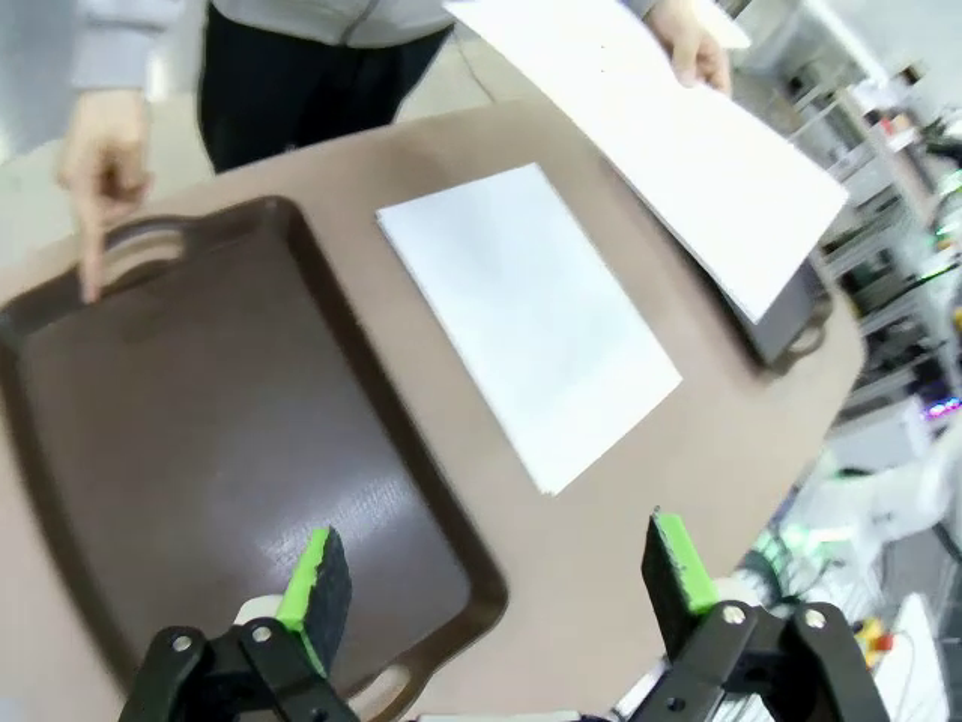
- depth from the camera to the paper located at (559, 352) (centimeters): 52
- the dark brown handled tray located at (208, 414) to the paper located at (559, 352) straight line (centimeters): 32
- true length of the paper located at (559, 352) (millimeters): 300
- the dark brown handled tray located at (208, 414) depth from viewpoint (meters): 0.36
